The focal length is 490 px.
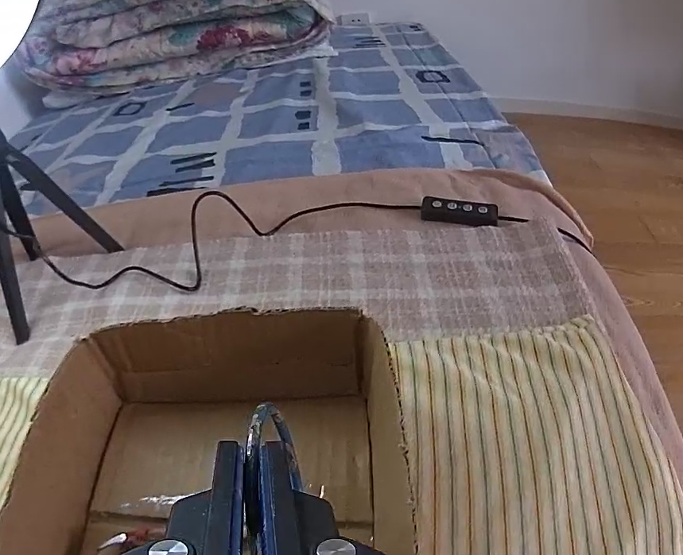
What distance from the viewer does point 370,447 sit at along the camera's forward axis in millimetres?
246

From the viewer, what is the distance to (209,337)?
0.832 ft

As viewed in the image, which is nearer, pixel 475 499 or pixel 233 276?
pixel 475 499

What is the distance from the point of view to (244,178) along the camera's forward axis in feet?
1.811

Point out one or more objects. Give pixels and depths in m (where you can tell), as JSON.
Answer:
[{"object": "thin blue bangle", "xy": [271, 436]}, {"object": "box", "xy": [227, 350], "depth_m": 0.258}]

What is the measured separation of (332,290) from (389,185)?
6.39 inches

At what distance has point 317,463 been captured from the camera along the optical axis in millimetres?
239

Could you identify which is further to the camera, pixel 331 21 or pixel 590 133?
pixel 590 133

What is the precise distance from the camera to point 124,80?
96.7cm

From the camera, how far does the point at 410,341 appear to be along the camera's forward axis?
307 millimetres

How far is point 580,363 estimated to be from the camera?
10.97 inches

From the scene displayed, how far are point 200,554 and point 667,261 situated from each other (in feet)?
3.626

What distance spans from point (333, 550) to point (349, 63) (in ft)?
3.320

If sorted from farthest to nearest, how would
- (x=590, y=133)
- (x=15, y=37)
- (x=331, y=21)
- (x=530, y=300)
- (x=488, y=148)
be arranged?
(x=590, y=133)
(x=331, y=21)
(x=488, y=148)
(x=530, y=300)
(x=15, y=37)

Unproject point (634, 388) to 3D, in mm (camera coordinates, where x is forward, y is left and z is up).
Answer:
(282, -202, -67)

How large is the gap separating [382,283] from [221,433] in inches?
6.49

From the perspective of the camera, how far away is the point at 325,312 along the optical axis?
9.62 inches

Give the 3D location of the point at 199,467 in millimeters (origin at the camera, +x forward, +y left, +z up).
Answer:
(239, 74, -102)
